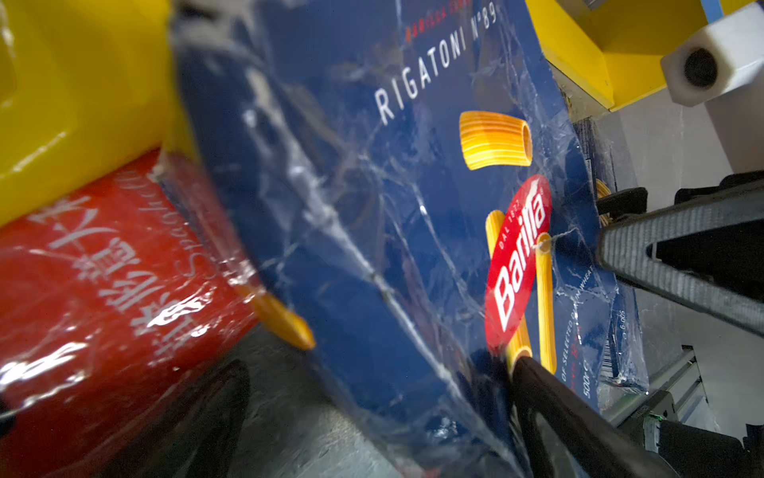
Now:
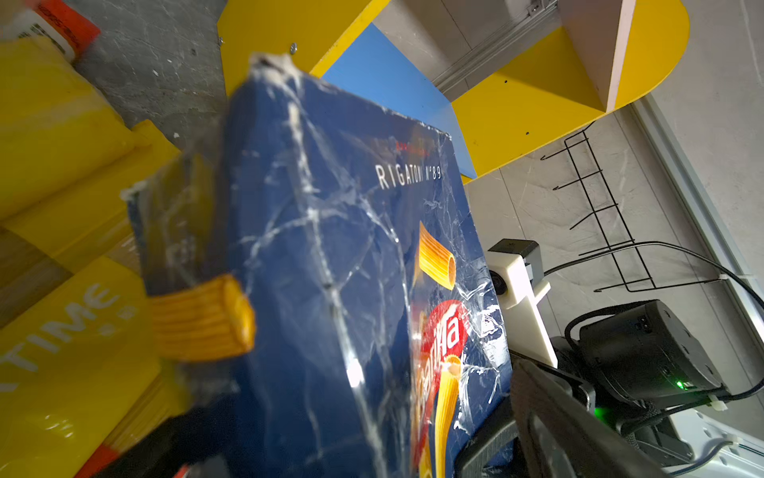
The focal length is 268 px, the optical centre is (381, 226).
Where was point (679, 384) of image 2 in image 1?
out of view
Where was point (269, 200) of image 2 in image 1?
moved
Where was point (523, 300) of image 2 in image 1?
moved
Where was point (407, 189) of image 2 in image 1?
moved
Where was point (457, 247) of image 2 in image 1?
moved
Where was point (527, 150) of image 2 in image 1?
out of view
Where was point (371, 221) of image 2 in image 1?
moved
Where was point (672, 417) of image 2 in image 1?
out of view
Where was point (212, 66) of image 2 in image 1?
out of view
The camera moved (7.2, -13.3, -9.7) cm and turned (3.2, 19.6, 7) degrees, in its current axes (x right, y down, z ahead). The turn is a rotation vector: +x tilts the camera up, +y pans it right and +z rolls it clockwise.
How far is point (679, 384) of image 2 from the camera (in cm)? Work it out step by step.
In image 1: out of view, so can't triangulate
Depth ≈ 18.2 cm
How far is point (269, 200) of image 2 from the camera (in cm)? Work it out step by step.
In image 1: it moved, so can't triangulate
Depth ≈ 4.8 cm
